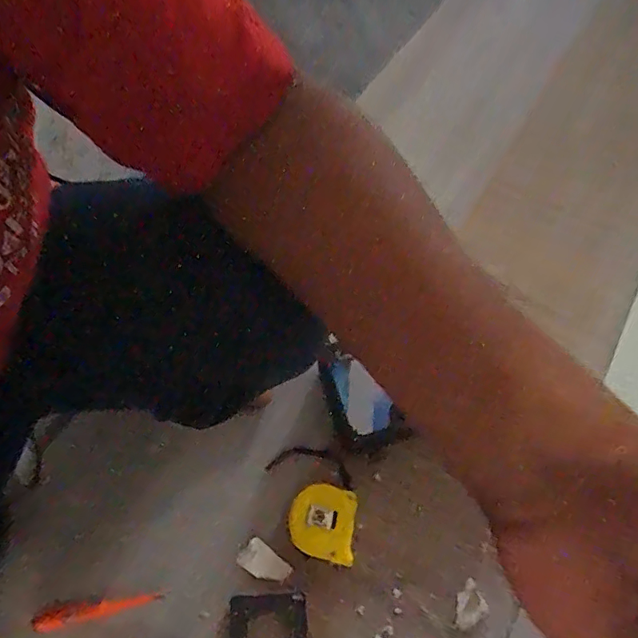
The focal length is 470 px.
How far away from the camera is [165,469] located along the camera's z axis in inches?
22.14

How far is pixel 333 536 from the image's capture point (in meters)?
0.527

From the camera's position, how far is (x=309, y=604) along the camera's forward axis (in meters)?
0.530

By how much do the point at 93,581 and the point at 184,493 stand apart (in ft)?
0.410

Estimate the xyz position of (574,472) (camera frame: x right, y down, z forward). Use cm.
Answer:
(8.4, 5.0, 15.5)

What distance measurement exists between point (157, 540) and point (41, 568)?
0.400ft

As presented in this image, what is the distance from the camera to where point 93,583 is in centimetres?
51.6

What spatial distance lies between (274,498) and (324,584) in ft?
0.360

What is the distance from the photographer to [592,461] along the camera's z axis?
150mm

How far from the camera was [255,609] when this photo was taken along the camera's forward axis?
52.4 centimetres

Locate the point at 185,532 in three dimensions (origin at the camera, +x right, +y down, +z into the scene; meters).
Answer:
(-0.154, 0.246, 0.549)

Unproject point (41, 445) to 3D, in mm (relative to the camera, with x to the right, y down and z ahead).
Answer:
(-256, 117, 438)

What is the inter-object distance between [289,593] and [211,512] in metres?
0.127

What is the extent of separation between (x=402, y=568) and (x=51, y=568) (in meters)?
0.386

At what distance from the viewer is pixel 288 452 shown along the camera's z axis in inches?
23.11

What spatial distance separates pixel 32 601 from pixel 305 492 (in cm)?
31.4

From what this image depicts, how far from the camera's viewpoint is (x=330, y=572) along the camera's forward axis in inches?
21.44

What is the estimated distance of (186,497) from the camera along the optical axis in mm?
559
